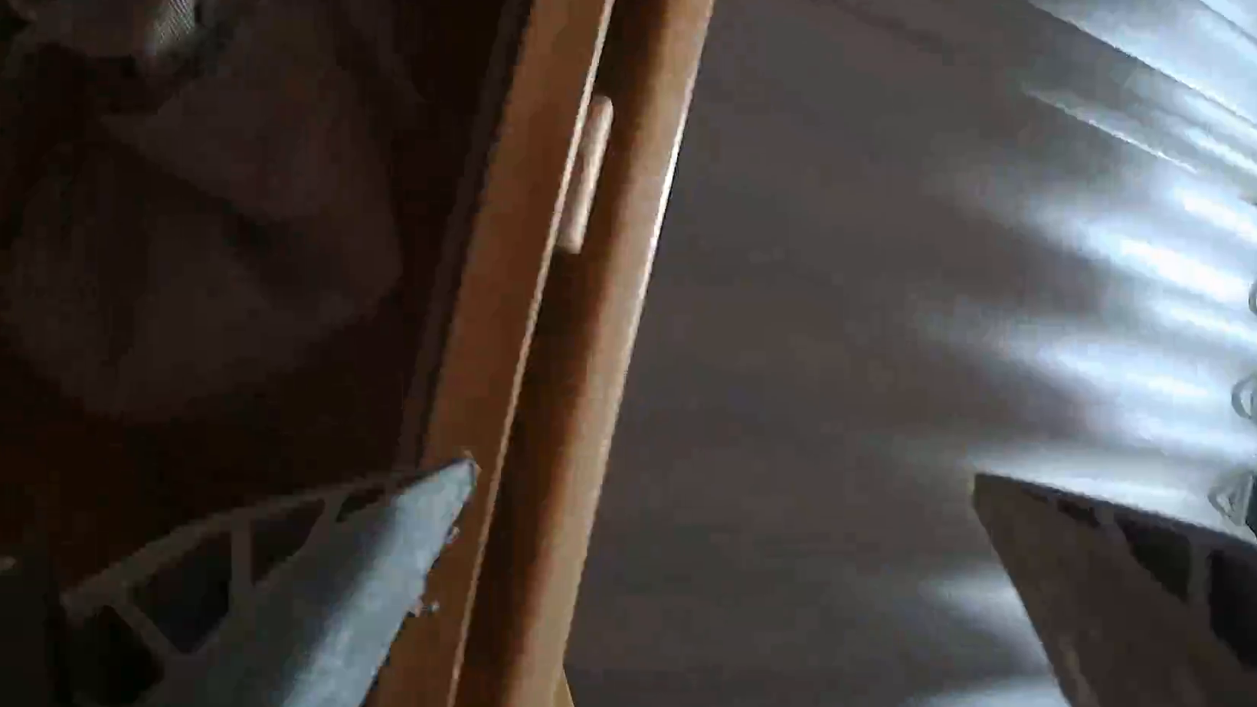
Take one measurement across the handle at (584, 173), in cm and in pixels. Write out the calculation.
True size ≈ 4.2 cm
Opposite edges: (564, 253), (605, 97)
Apparent size = √((605 - 564)² + (253 - 97)²) = 161 px
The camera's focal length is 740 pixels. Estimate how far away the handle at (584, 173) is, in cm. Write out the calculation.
Distance from the camera = focal length × true size / apparent size = 740 × 4.2 / 161 = 19.3 cm
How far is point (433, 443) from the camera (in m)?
0.17
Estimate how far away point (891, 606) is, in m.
1.23
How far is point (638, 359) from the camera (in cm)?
104.6
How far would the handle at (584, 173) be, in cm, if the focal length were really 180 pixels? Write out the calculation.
Distance from the camera = focal length × true size / apparent size = 180 × 4.2 / 161 = 4.7 cm
